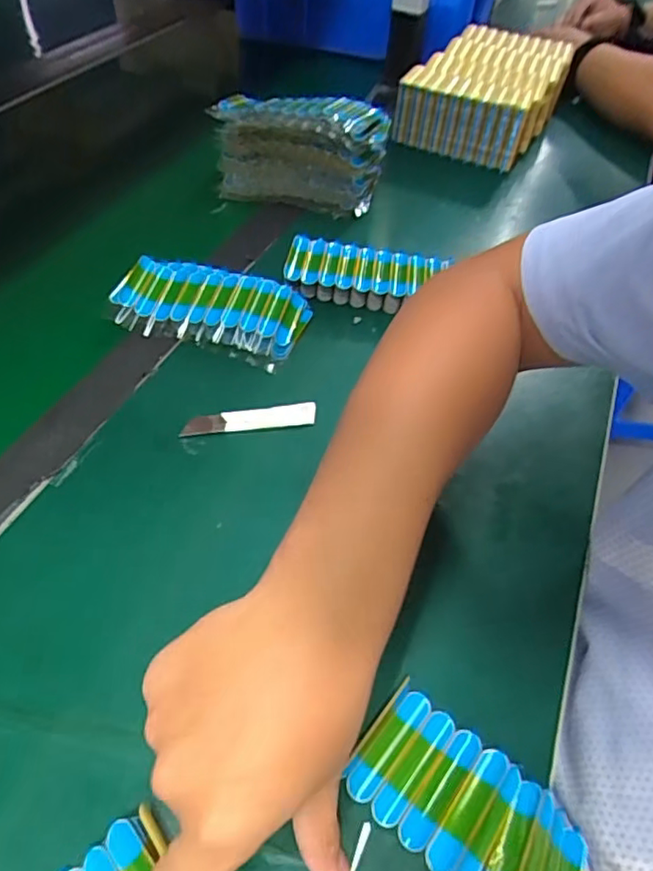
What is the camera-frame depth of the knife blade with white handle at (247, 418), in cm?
44.4
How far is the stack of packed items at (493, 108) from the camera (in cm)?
81.2
